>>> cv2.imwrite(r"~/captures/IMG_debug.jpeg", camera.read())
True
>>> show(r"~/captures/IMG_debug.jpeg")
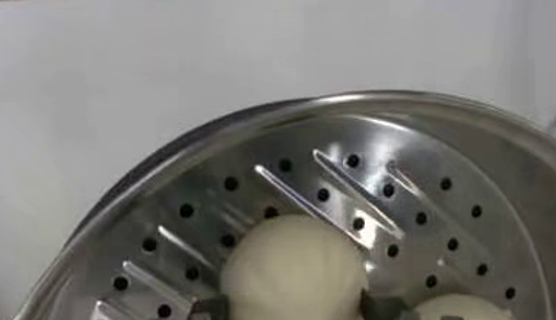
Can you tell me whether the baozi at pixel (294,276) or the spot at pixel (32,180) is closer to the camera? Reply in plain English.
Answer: The baozi at pixel (294,276) is closest.
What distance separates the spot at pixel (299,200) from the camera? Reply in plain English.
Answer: It's 23.9 cm away.
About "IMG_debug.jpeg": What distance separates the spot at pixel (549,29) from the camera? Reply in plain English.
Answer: Depth: 44.9 cm.
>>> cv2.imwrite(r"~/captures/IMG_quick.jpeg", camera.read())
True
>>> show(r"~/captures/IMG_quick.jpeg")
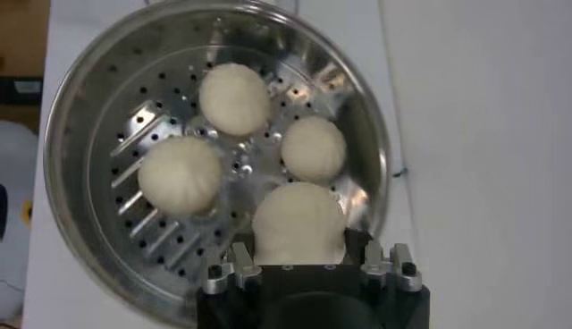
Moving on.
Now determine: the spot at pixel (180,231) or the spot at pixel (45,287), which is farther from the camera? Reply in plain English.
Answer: That would be the spot at pixel (45,287).
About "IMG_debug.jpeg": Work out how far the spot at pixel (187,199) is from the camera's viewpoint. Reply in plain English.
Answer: Maybe 22.5 cm.
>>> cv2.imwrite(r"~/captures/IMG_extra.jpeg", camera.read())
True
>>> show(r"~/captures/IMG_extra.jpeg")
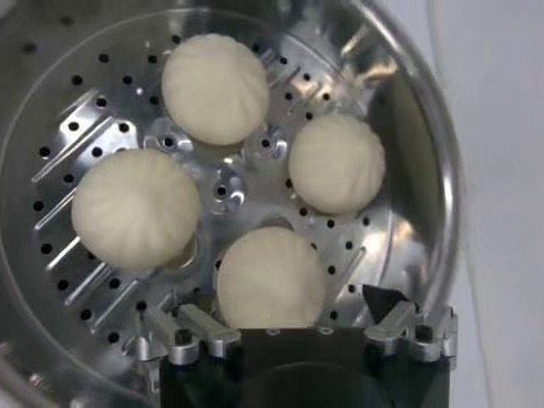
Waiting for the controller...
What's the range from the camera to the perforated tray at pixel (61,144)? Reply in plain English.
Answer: I'd say 24.5 cm.
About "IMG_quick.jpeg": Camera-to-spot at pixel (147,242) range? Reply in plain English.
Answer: Its depth is about 27.8 cm.
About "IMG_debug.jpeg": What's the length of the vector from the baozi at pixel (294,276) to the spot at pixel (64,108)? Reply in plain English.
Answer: Around 22.5 cm, point to point.
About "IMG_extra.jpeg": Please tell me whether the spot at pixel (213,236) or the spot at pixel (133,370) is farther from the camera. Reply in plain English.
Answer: The spot at pixel (213,236) sits farther back.
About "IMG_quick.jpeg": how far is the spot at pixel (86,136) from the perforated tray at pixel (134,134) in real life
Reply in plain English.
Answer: Close to 4.2 cm.
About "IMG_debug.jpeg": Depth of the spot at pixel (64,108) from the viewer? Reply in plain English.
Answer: It's roughly 35.1 cm from the lens.
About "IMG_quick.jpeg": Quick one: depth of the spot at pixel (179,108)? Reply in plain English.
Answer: Around 31.7 cm.
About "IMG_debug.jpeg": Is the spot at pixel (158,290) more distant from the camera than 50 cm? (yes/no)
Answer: No.
